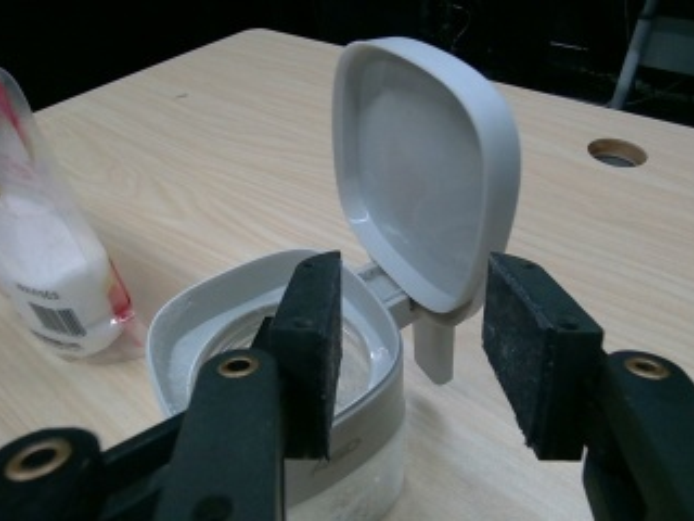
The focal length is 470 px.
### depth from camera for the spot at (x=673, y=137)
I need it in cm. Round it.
Estimated at 41 centimeters.

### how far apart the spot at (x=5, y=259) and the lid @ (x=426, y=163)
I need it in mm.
It's about 203 millimeters.

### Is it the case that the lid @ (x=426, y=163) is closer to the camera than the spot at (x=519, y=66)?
Yes

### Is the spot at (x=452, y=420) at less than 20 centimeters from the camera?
No

